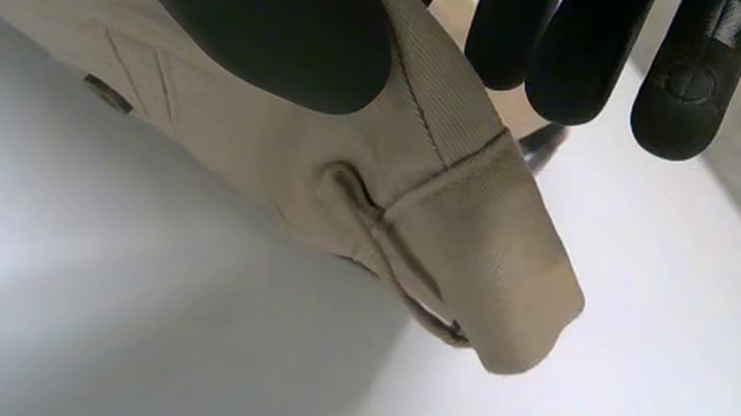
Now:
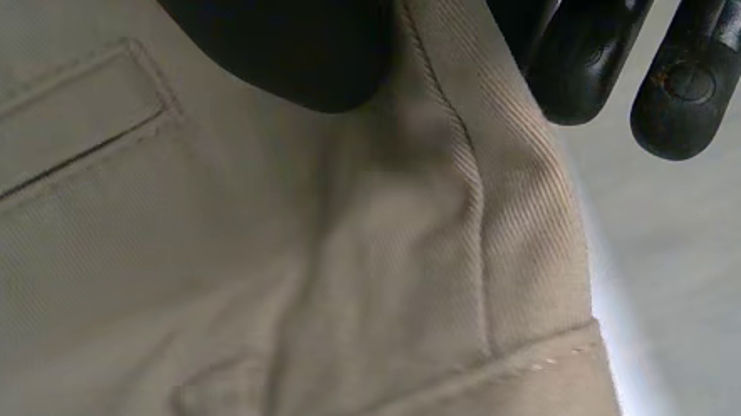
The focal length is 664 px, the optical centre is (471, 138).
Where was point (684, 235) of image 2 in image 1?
out of view
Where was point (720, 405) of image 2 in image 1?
out of view
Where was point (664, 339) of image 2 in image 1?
out of view
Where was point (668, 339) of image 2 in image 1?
out of view
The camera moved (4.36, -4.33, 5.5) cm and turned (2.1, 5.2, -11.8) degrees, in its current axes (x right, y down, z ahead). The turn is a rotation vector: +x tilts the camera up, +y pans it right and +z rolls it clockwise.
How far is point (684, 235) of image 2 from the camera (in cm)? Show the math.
In image 1: out of view, so can't triangulate
Depth ≈ 59.8 cm
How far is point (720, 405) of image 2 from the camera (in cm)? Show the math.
In image 1: out of view, so can't triangulate
Depth ≈ 58.1 cm
